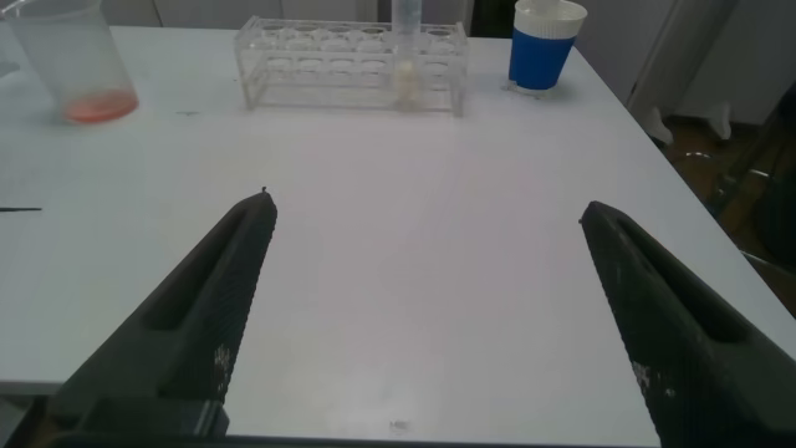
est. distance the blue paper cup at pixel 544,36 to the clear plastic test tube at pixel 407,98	16.2cm.
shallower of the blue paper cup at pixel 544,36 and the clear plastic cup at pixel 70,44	The clear plastic cup.
